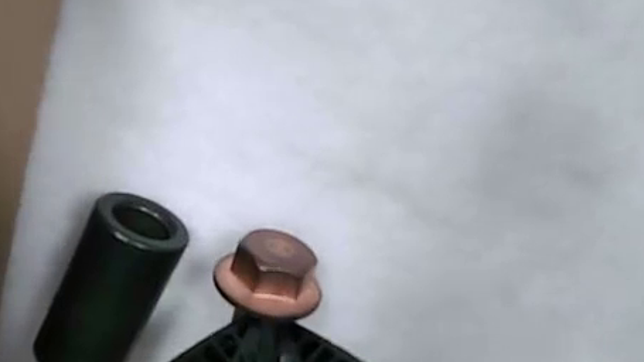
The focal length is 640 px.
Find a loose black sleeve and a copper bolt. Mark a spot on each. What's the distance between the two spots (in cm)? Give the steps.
Loose black sleeve: at (111, 290), depth ≈ 11.2 cm
Copper bolt: at (269, 275), depth ≈ 11.4 cm
Difference across the image ≈ 2.8 cm
Depth difference = 11.4 − 11.2 = 0.2 cm
Total distance = √(difference across the image² + depth difference²) = √(2.8² + 0.2²) = 2.8 cm
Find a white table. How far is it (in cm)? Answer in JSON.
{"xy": [493, 116], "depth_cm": 11.2}
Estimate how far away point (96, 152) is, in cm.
11.6
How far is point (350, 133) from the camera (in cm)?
11.4
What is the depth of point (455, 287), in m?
0.13
